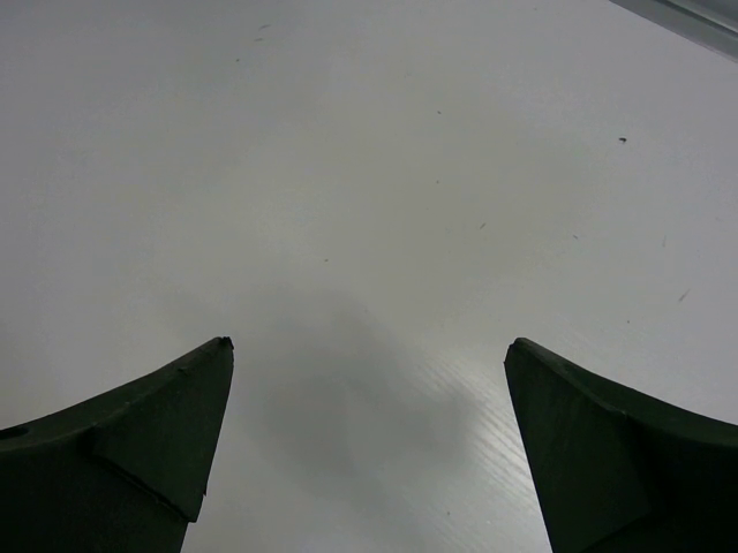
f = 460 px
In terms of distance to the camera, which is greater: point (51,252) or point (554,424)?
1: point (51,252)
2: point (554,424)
1

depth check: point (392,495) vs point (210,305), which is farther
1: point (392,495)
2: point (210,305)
2

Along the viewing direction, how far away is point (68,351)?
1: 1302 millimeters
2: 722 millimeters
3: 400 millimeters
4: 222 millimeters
3

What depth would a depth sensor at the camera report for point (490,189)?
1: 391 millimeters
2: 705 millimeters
1

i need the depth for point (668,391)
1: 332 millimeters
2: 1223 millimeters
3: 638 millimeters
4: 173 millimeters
1

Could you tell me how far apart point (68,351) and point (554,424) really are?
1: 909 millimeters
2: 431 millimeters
2

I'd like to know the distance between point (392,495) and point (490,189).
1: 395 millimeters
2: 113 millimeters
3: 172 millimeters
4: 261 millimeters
4

